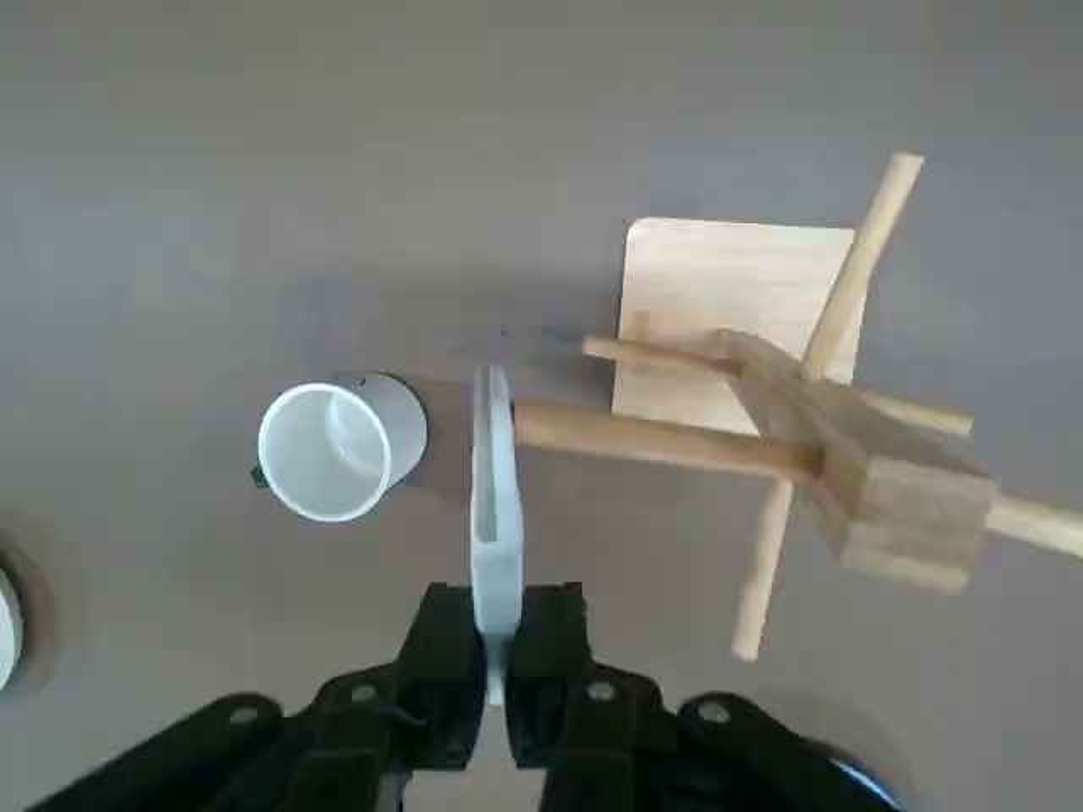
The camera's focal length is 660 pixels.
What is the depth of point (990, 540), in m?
0.452
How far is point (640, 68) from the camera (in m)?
0.433
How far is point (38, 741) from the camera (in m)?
0.642
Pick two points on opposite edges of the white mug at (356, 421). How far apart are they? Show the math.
Actual size ≈ 11.6 cm
Opposite edges: (280, 496), (399, 381)
Apparent size = √((399 - 280)² + (496 - 381)²) = 165 px
